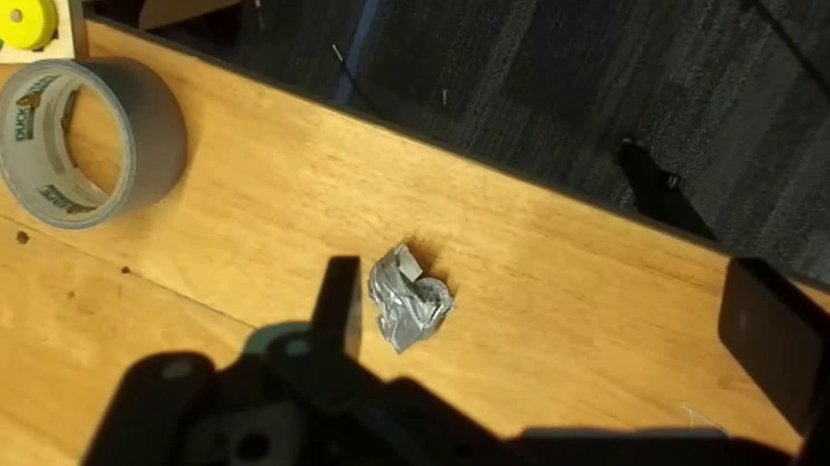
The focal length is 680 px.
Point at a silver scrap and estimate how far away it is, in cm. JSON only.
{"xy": [415, 301], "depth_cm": 36.4}
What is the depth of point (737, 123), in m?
1.188
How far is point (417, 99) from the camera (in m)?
1.357
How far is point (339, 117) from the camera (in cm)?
37.5
